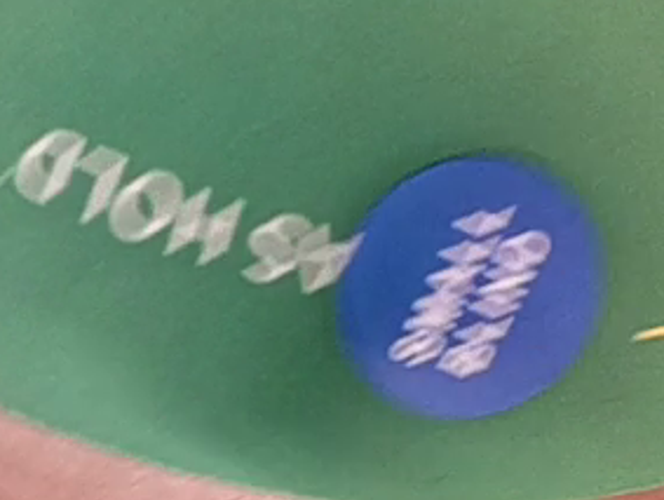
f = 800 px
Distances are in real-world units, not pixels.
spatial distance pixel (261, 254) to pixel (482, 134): 0.04 metres
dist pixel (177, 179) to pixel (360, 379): 0.05 metres
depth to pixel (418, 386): 0.14 metres
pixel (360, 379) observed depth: 0.15 metres
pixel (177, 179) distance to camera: 0.14 metres
